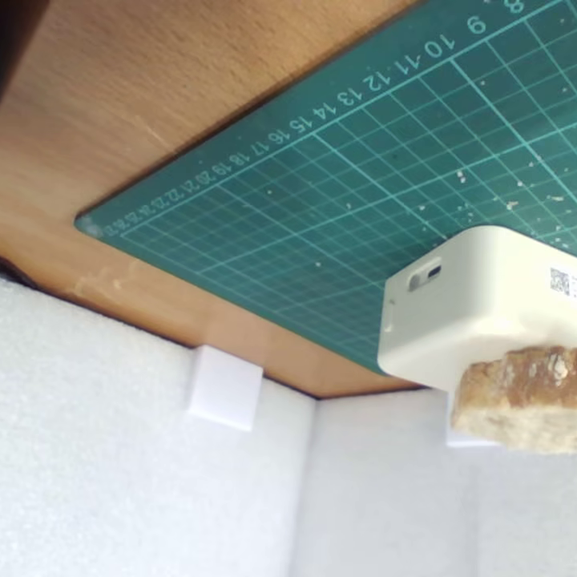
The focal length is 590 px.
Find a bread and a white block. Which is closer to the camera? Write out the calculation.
Bread: at (550, 399), depth: about 28.1 cm
White block: at (226, 379), depth: about 59.1 cm
Compare the depths: 28.1 < 59.1
Closer: bread
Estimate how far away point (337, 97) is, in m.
0.250
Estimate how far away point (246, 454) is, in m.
0.606
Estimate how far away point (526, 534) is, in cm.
46.4
